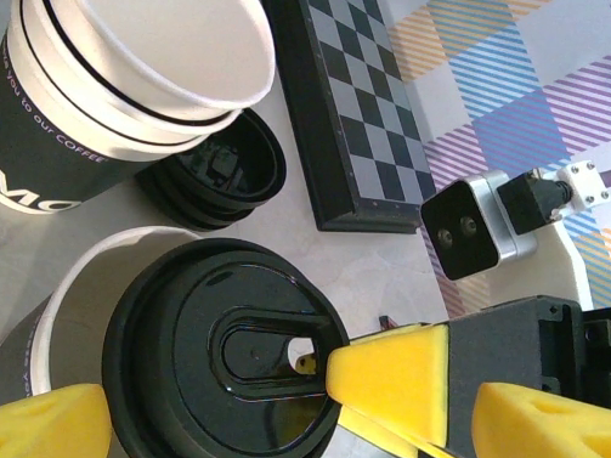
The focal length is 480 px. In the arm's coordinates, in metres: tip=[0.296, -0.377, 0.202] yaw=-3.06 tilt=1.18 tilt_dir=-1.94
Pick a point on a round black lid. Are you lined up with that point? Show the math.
Round black lid: at (224, 356)
Where the gripper would land if lowered straight down: (138, 436)
Error right in the picture ≈ 0.019 m
Error up in the picture ≈ 0.023 m
Picture right, in the arm's axes = (cos(yaw), sin(yaw)) = (cos(-3.06), sin(-3.06)) = (-0.997, -0.082)
Picture up, in the arm's axes = (-sin(yaw), cos(yaw)) = (0.082, -0.997)
Move = error right * picture right + error up * picture up = 0.019 * (-0.997, -0.082) + 0.023 * (0.082, -0.997) = (-0.017, -0.024) m
New position = tip + move = (0.296, -0.377) + (-0.017, -0.024) = (0.279, -0.401) m
Distance to move = sqrt((-0.017)^2 + (-0.024)^2) = 0.029 m
Lined up (within 0.02 m)? 0.029 >= 0.02, so no
